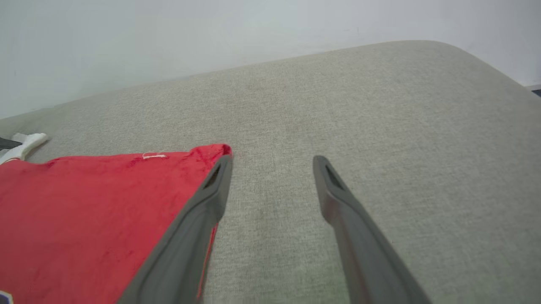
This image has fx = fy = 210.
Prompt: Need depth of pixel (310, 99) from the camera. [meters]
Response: 0.243 meters

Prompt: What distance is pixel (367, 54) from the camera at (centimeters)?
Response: 31.1 centimeters

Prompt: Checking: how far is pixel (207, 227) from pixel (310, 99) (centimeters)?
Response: 20.2 centimeters

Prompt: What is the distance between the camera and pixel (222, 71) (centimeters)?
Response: 34.7 centimeters

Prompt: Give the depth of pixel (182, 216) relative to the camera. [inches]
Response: 2.8 inches

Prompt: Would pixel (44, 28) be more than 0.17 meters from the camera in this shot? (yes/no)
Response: yes

